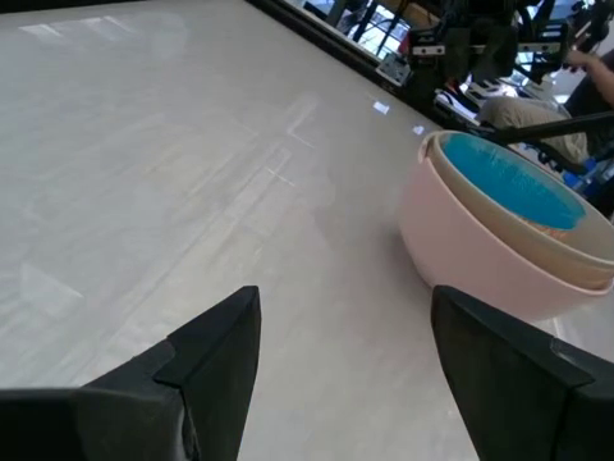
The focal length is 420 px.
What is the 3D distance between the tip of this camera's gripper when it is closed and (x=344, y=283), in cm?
19.4

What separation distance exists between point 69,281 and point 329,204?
215 mm

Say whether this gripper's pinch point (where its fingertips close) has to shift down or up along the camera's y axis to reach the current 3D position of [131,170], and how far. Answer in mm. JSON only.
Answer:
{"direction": "up", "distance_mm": 61}

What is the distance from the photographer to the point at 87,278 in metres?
0.214

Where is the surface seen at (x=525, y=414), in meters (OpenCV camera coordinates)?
(0.036, 0.030, 0.068)

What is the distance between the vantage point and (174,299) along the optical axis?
0.751 feet

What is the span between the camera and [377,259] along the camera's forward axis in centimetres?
34.4

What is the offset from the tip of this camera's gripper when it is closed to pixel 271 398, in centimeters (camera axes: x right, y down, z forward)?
(-2.8, 6.6, 10.2)

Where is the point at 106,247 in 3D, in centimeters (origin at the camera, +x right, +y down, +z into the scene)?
(-11.3, 1.0, 23.2)

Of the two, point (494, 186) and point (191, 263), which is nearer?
point (191, 263)

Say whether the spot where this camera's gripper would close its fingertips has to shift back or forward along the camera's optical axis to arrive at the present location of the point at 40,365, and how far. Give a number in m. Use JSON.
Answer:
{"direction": "forward", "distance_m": 0.065}

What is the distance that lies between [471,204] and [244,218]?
157 millimetres

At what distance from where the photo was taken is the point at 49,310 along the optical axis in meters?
0.194

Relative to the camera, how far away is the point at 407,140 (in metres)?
0.575

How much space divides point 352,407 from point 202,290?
0.352ft

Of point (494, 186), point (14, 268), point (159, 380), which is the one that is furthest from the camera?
point (494, 186)

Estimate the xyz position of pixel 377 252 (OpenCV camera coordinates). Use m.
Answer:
(0.060, 0.019, 0.351)

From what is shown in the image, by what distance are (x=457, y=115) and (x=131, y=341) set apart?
0.649 meters

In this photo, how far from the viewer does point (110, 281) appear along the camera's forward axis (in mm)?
220

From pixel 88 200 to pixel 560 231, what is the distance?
0.337 m

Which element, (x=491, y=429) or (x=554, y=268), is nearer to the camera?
(x=491, y=429)

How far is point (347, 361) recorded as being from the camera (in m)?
0.250

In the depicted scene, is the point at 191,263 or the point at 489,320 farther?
the point at 191,263

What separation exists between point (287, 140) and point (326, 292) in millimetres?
185

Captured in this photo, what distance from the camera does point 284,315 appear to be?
0.833 feet

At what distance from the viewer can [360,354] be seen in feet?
0.853

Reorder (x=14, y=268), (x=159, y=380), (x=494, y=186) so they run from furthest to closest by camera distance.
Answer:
(x=494, y=186), (x=14, y=268), (x=159, y=380)
